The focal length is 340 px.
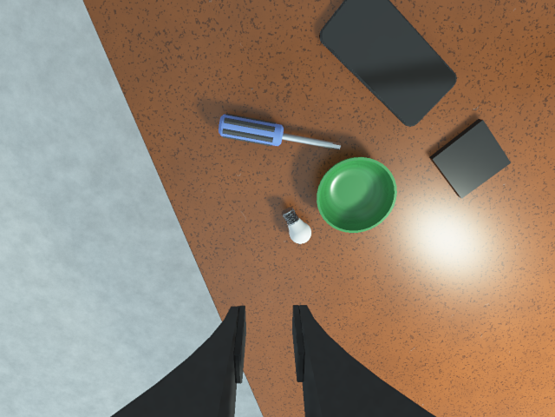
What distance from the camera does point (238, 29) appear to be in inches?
14.05

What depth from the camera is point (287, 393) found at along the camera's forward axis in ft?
1.838

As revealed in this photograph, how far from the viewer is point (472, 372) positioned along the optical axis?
548 millimetres

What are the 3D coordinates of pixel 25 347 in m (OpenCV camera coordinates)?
(-1.091, 0.603, 1.452)

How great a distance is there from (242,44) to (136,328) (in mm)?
1381

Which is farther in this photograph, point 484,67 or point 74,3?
point 74,3

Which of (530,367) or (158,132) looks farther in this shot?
(530,367)

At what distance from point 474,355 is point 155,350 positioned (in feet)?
4.329

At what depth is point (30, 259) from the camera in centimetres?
128.9

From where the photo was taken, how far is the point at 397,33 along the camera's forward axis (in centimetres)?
35.3

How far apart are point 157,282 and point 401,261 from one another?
3.642 ft

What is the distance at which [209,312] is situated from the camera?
4.580ft

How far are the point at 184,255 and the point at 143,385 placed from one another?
2.383ft

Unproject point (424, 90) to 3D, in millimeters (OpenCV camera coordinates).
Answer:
(164, -131, 375)

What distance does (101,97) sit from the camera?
1073 millimetres

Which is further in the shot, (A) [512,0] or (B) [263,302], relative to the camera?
(B) [263,302]

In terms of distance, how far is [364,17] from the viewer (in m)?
0.347
